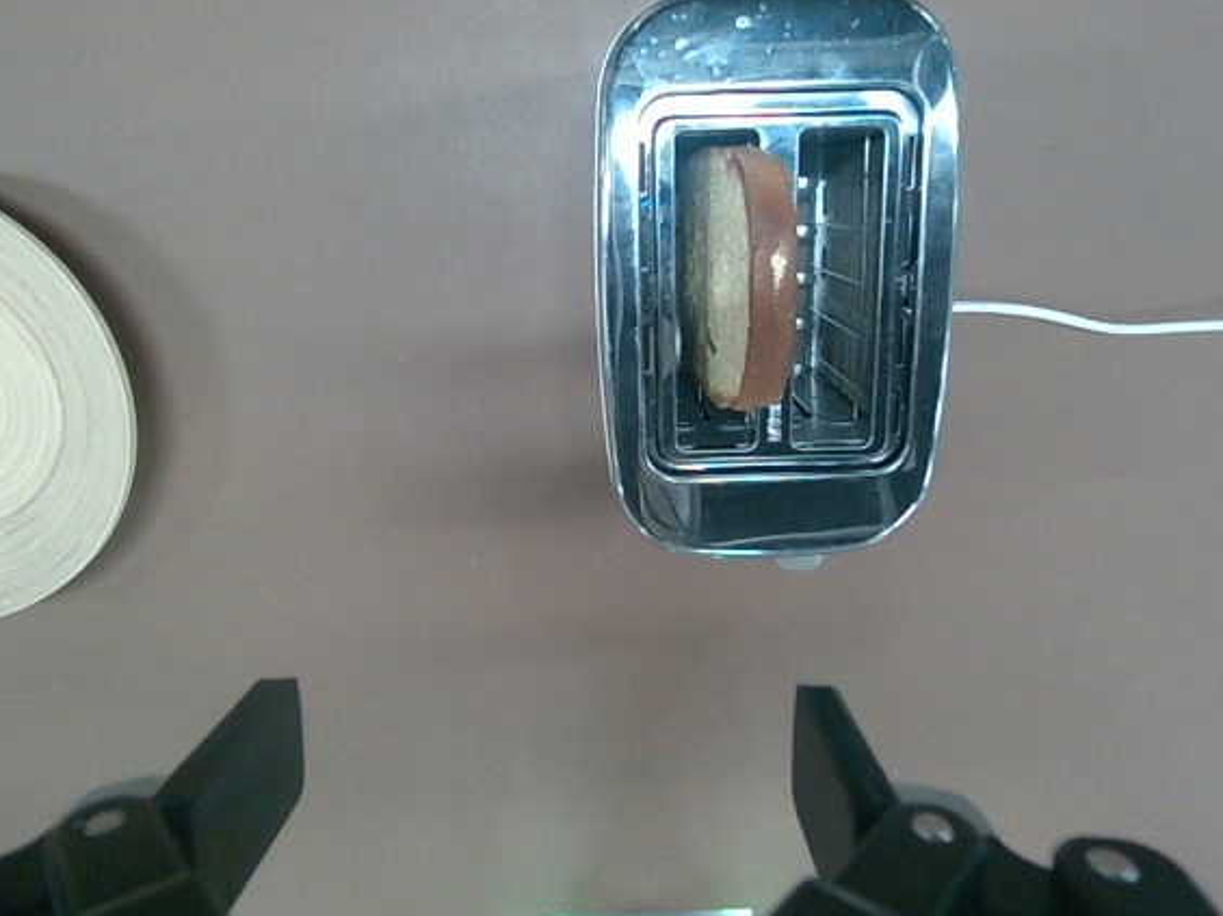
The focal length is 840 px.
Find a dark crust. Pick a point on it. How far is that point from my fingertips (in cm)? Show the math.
Where the fingertips would meet: pixel (556, 704), depth ~ 16.4 cm
Dark crust: pixel (767, 185), depth ~ 30.7 cm
Forward = object depth - fingertip depth = 30.7 - 16.4 = 14.3 cm
Right of the fingertips ~ 6.8 cm
Down from the fingertips ~ -13.8 cm
Total distance = sqrt(forward**2 + right**2 + down**2) = sqrt(14.3**2 + 6.8**2 + (-13.8)**2) = 21.0 cm
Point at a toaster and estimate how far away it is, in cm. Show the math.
Pixel: (830, 76)
Opposite edges: (599, 269), (952, 276)
Size in pixels = sqrt((952 - 599)**2 + (276 - 269)**2) = 353 px
Actual size ~ 15.3 cm
Distance from the camera = focal length * actual size / size in pixels = 840 * 15.3 / 353 = 36.4 cm
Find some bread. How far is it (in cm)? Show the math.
Pixel: (739, 221)
Opposite edges: (737, 148), (737, 408)
Size in pixels = 408 - 148 = 260 px
Actual size ~ 10.0 cm
Distance from the camera = focal length * actual size / size in pixels = 840 * 10.0 / 260 = 32.3 cm
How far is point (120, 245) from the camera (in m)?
0.54
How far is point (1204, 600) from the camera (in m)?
0.59
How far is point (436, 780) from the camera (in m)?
0.63
